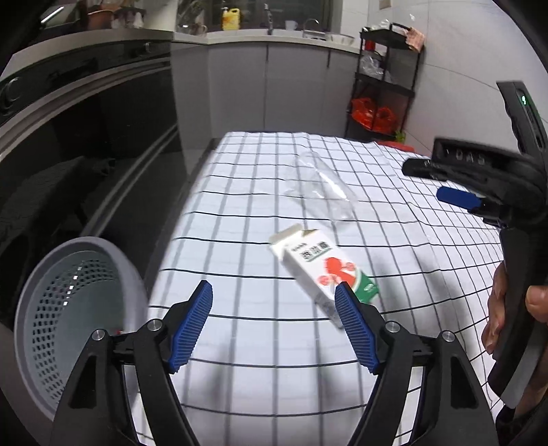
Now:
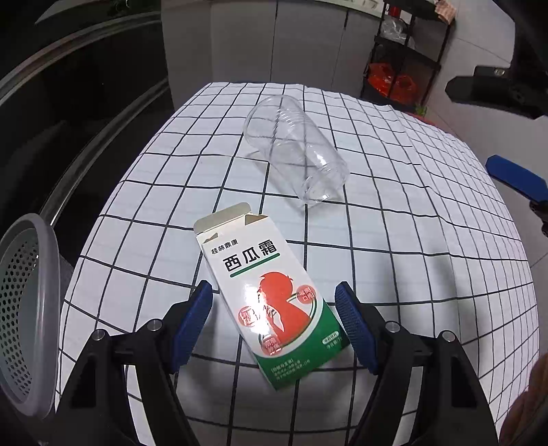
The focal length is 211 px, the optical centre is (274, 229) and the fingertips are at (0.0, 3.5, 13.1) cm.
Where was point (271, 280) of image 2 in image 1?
[330, 261]
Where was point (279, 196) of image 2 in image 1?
[315, 220]
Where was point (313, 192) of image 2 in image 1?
[336, 215]
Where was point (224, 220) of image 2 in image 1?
[288, 234]
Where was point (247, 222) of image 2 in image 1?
[304, 234]
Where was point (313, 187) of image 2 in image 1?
[335, 212]
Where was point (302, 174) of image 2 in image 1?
[325, 204]
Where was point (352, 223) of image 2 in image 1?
[362, 232]
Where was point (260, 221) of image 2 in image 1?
[313, 232]
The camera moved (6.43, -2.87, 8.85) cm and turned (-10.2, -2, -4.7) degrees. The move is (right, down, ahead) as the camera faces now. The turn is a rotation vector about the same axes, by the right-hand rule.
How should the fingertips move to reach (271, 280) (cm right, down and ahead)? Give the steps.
Same point in image 1: (330, 261)
Lens distortion: small
With the camera's turn undone = (330, 261) rotated by (10.2, 2, 4.7) degrees = (336, 228)
Disparity in x = 336 − 271 = 65 px
Pixels from centre = 336 − 274 = 62 px
Depth = (focal length × move right − pixels from centre × move ahead) ÷ disparity = (211 × 6.43 − 62 × 8.85) ÷ 65 = (1356.73 − 548.7) ÷ 65 = 808.03 ÷ 65 = 12.4 cm
Right of the camera = (x − centre x) × depth ÷ focal length = (271 − 274) × 12.4 ÷ 211 = -0.2 cm
Down from the camera = (y − centre y) × depth ÷ focal length = (280 − 229) × 12.4 ÷ 211 = 3.0 cm
From the fingertips = (right, down, depth) − fingertips = (-0.2, 3.0, 12.4) − (0.0, 3.5, 13.1) = (-0.2, -0.5, -0.7) cm
Between the fingers? yes
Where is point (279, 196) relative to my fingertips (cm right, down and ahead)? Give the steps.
Same point in image 1: (315, 220)
Lens distortion: small
With the camera's turn undone = (315, 220) rotated by (10.2, 2, 4.7) degrees = (326, 185)
Disparity in x = 326 − 279 = 47 px
Pixels from centre = 326 − 274 = 52 px
Depth = (focal length × move right − pixels from centre × move ahead) ÷ disparity = (211 × 6.43 − 52 × 8.85) ÷ 47 = (1356.73 − 460.2) ÷ 47 = 896.53 ÷ 47 = 19.1 cm
Right of the camera = (x − centre x) × depth ÷ focal length = (279 − 274) × 19.1 ÷ 211 = 0.5 cm
Down from the camera = (y − centre y) × depth ÷ focal length = (196 − 229) × 19.1 ÷ 211 = -3.0 cm
From the fingertips = (right, down, depth) − fingertips = (0.5, -3.0, 19.1) − (0.0, 3.5, 13.1) = (0.5, -6.5, 6.0) cm
Between the fingers? no
